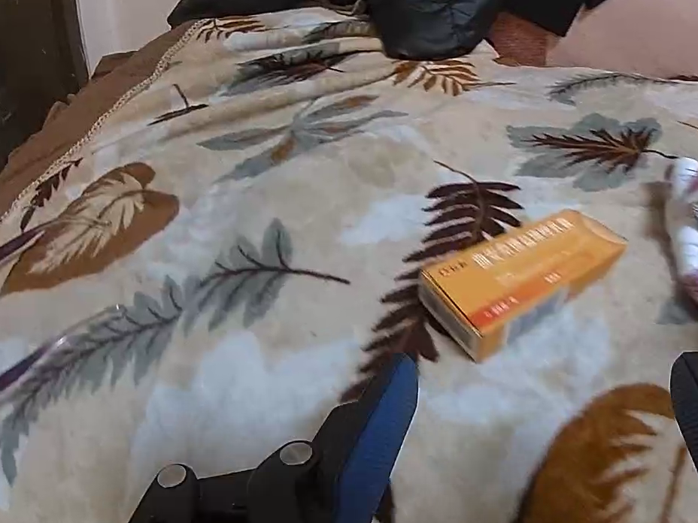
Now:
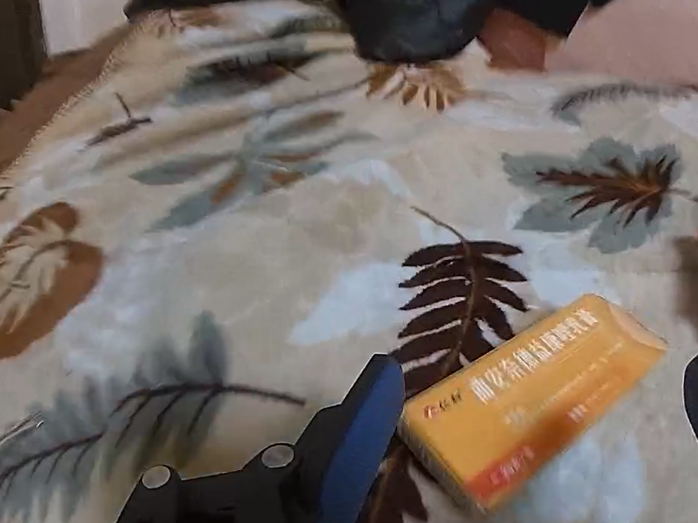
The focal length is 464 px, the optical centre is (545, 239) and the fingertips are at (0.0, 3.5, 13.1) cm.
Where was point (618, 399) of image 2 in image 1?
[588, 279]
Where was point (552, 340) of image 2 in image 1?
[536, 235]
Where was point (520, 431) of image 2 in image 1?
[508, 286]
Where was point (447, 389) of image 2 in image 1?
[456, 259]
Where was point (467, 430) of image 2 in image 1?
[469, 283]
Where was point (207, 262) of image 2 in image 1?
[275, 188]
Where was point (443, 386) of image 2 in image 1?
[453, 257]
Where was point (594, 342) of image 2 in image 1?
[568, 237]
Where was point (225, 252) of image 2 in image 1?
[290, 180]
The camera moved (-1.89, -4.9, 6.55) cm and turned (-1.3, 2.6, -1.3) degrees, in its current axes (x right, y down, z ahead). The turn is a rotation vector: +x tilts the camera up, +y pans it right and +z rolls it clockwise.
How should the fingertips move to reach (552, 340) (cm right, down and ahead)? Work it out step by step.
Match in image 1: (536, 235)
Lens distortion: small
Corrected for the turn = (536, 235) rotated by (1.3, -2.6, 1.3) degrees = (515, 224)
Parallax in y = 224 - 340 = -116 px
Pixels from centre = 224 - 239 = -15 px
Depth = (focal length × move down - pixels from centre × move ahead) / parallax = (464 × (-4.9) - (-15) × 6.55) / (-116) = (-2273.6 - (-98.25)) / (-116) = -2175.35 / (-116) = 18.8 cm
Right of the camera = (x - centre x) × depth / focal length = (552 - 545) × 18.8 / 464 = 0.3 cm
Down from the camera = (y - centre y) × depth / focal length = (340 - 239) × 18.8 / 464 = 4.1 cm
From the fingertips = (right, down, depth) - fingertips = (0.3, 4.1, 18.8) - (0.0, 3.5, 13.1) = (0.3, 0.6, 5.7) cm
Between the fingers? no
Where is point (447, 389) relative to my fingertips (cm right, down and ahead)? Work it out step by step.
Match in image 1: (456, 259)
Lens distortion: small
Corrected for the turn = (456, 259) rotated by (1.3, -2.6, 1.3) degrees = (434, 246)
Parallax in y = 246 - 389 = -143 px
Pixels from centre = 246 - 239 = 7 px
Depth = (focal length × move down - pixels from centre × move ahead) / parallax = (464 × (-4.9) - 7 × 6.55) / (-143) = (-2273.6 - 45.85) / (-143) = -2319.45 / (-143) = 16.2 cm
Right of the camera ≈ -3.6 cm
Down from the camera ≈ 5.5 cm
From the fingertips = (right, down, depth) - fingertips = (-3.6, 5.5, 16.2) - (0.0, 3.5, 13.1) = (-3.6, 2.0, 3.1) cm
Between the fingers? no
